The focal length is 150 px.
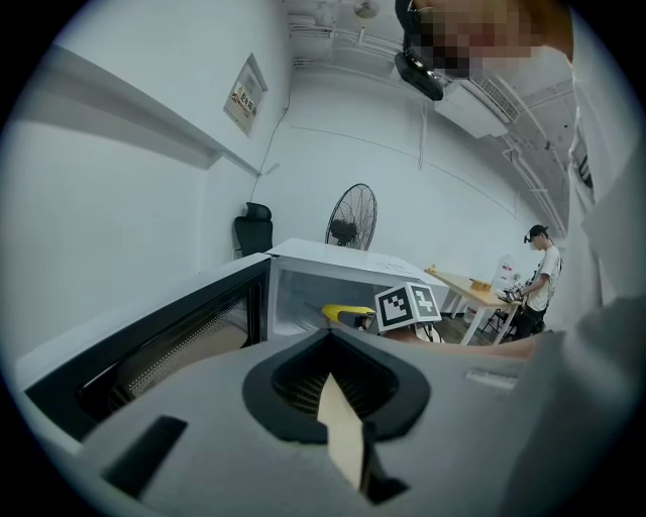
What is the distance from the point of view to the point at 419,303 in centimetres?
20.6

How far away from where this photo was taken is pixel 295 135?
1475 mm

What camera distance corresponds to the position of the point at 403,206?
171.4cm

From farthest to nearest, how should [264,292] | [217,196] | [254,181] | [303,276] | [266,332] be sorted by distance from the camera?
[254,181]
[217,196]
[303,276]
[266,332]
[264,292]

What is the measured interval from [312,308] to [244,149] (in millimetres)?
1324

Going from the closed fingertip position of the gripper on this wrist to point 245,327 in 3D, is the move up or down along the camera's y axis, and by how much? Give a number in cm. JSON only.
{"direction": "down", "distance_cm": 8.5}

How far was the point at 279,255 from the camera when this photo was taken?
1.019 feet

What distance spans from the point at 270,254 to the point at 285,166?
5.415 feet

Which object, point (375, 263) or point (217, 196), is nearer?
point (375, 263)

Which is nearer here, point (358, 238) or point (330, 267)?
point (330, 267)

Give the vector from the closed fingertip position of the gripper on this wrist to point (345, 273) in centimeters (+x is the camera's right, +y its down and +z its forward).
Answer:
(3.2, -1.9, 21.0)

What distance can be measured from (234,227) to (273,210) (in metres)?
0.51

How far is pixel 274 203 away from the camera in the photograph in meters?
1.62

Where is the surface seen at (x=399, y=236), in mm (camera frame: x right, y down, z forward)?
(904, -251, 1797)

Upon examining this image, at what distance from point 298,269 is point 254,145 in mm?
1460

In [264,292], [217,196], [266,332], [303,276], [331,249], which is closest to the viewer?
[264,292]

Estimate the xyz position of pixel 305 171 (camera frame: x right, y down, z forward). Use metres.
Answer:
(-0.242, -0.965, 1.576)

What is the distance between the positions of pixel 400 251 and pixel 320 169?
139.6 centimetres

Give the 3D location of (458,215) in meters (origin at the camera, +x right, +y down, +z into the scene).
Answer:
(1.904, -0.597, 1.764)

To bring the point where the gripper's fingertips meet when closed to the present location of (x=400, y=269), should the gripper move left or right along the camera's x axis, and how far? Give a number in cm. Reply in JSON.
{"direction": "right", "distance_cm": 18.8}

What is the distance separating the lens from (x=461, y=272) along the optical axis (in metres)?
1.96

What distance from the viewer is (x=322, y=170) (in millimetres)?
1584

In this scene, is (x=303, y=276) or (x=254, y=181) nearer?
(x=303, y=276)

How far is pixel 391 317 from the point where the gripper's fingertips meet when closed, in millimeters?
149

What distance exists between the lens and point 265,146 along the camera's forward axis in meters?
1.35

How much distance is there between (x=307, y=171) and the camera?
157.7 cm

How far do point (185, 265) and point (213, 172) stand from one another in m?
0.68
